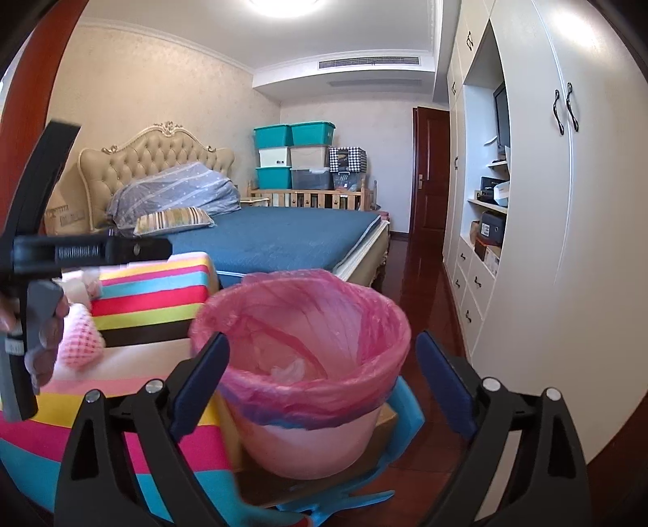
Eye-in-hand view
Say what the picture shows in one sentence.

A wide-angle view of a bedroom shows a pink-lined trash bin in front of black gripper jaws, with a bed behind it and white cabinets to the right.

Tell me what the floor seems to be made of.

Dark, glossy wood

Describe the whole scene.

This is a bedroom with a blue-covered bed, a tufted headboard and storage boxes stacked at the far end. A trash bin with a pink liner stands in the foreground beside a brightly striped cloth. Tall white cabinets with shelves and drawers run along the right side, and a dark door is at the back.

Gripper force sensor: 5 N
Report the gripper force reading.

5 N

Let me know the depth of the bin seen at (308, 438). (Unit: cm) A rough figure will do.

Around 19 cm.

Tell me the distance from the viewpoint to the point at (520, 287). (Unit: cm) A rough figure will do.

Around 63 cm.

